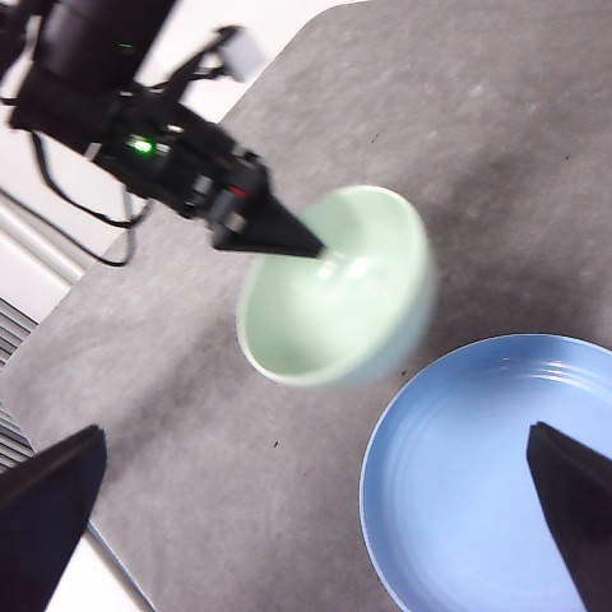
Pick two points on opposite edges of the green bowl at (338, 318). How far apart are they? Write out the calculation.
True size ≈ 13.9 cm
Edge pixels: (267, 375), (419, 218)
Size in pixels = √((419 - 267)² + (375 - 218)²) = 219 px
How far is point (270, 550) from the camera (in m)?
0.42
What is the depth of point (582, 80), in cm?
54.4
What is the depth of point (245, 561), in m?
0.42
